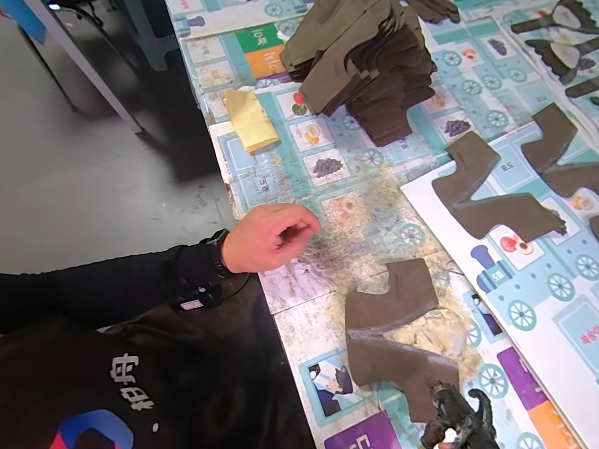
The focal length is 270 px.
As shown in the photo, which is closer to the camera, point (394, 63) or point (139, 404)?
point (139, 404)

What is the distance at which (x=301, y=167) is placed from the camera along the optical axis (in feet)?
1.478

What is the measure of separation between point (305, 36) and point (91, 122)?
1542 millimetres

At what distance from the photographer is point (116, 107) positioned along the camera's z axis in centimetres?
130.3

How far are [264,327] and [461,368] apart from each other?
0.370 m

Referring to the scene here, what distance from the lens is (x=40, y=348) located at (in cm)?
25.3

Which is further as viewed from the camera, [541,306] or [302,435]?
[302,435]

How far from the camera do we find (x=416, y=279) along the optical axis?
14.94 inches

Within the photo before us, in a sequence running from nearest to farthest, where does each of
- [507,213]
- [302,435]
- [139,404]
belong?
[139,404] → [507,213] → [302,435]

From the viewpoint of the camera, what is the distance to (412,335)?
35.0cm

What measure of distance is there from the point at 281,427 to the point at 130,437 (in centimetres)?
31.8

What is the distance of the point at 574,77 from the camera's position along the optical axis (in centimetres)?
55.9

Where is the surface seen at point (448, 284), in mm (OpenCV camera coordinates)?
(220, 89, 393)

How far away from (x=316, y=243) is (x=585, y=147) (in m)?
0.538

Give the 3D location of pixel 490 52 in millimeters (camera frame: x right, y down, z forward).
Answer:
(411, -371, 574)

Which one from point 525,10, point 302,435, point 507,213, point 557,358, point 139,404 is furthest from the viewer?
point 525,10

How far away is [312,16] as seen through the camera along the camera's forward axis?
0.517m

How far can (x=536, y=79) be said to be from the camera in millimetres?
551

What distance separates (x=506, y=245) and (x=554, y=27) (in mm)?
581

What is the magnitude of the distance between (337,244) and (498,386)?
0.281 m

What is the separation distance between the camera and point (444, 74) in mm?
537

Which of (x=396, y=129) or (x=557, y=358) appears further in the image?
(x=396, y=129)

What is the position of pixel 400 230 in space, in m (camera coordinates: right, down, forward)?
(0.158, 0.009, 0.418)
